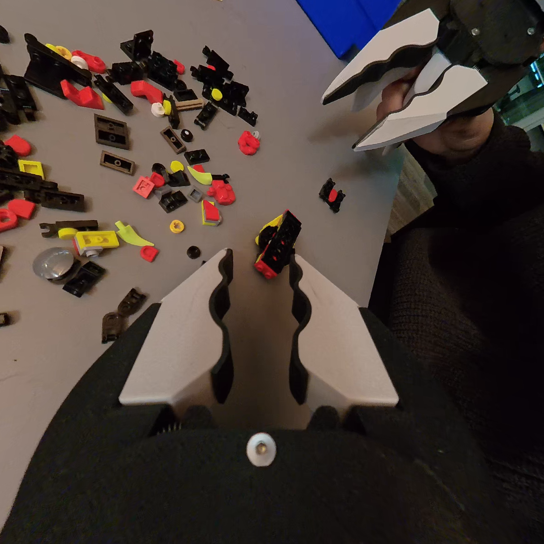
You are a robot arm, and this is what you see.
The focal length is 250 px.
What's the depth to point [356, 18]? 31.5 cm.
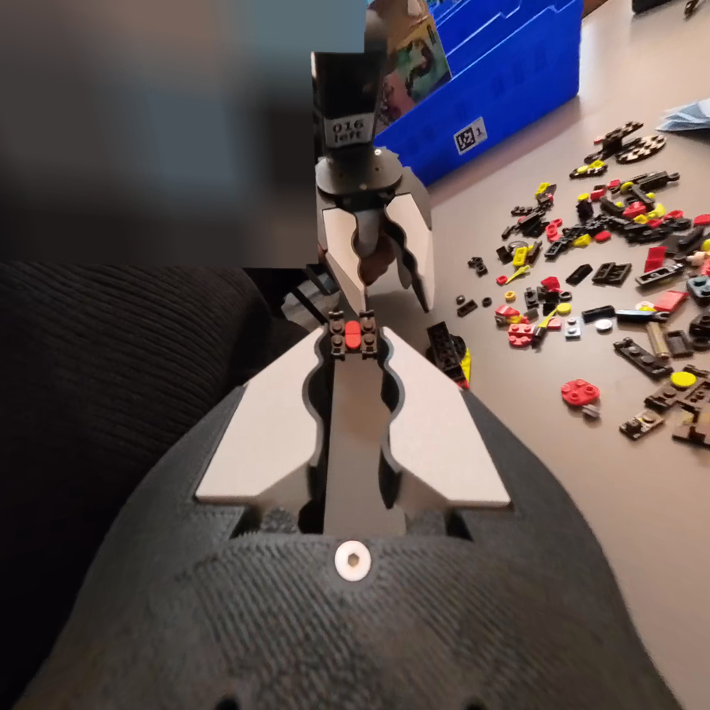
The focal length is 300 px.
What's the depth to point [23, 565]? 13.4 cm.
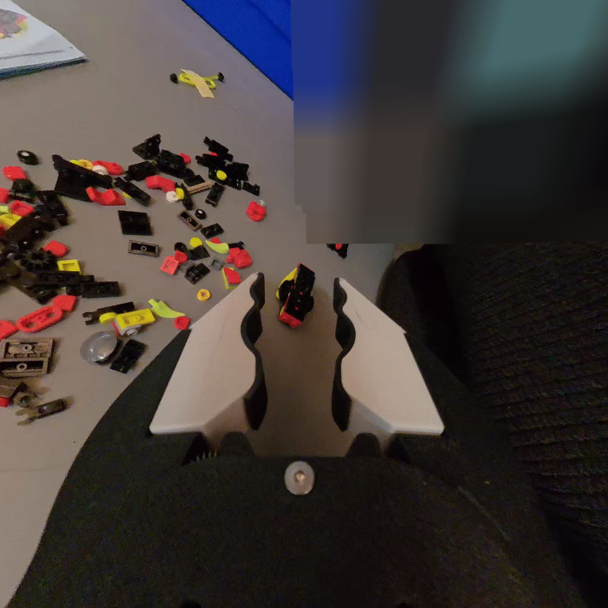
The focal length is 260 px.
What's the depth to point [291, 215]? 26.2 cm.
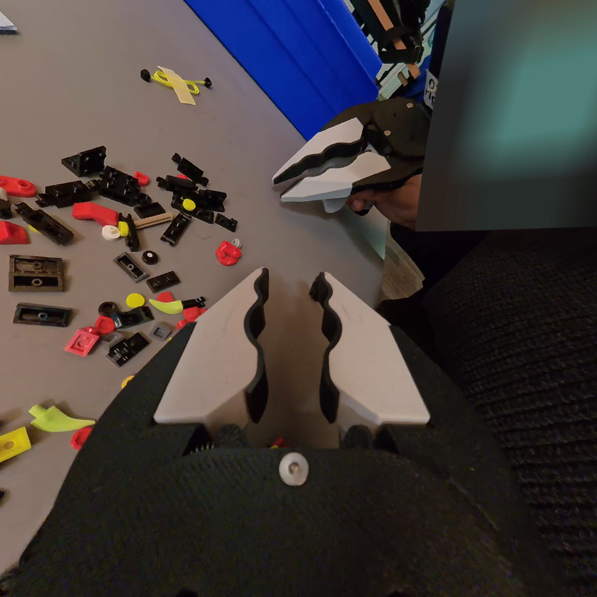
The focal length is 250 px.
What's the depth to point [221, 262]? 17.7 cm.
